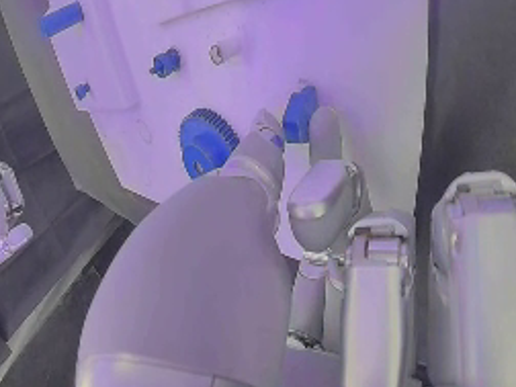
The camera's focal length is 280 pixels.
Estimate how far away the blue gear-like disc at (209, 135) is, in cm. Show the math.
True span ≈ 4.1 cm
Opposite edges: (184, 161), (224, 120)
Apparent span = √((224 − 184)² + (161 − 120)²) = 57 px
Depth = focal length × true span ÷ apparent span = 280 × 4.1 ÷ 57 = 20.1 cm
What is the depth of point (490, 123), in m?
0.102
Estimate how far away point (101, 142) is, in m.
0.346
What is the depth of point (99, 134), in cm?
33.7
